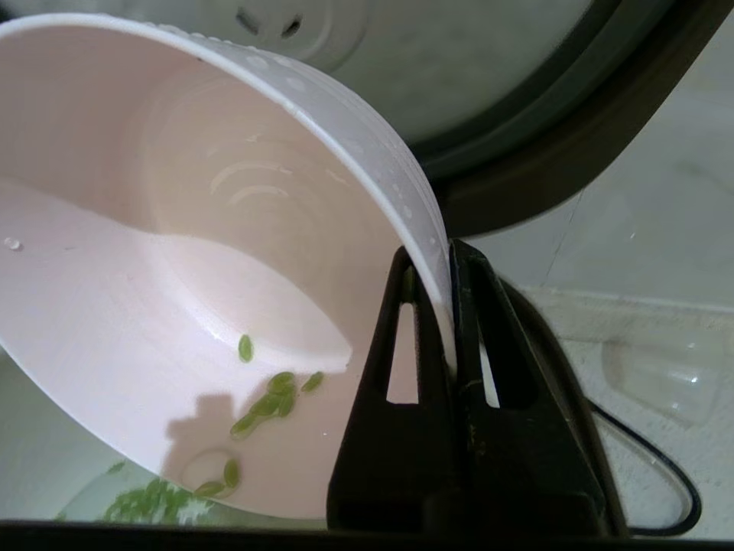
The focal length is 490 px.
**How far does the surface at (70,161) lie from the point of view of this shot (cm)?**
16.9cm.

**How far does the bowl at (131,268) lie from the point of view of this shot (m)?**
0.199m.

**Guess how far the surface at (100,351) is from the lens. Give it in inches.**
7.4in.

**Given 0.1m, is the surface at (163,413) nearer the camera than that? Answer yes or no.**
No.

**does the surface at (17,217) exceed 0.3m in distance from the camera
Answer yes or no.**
No.

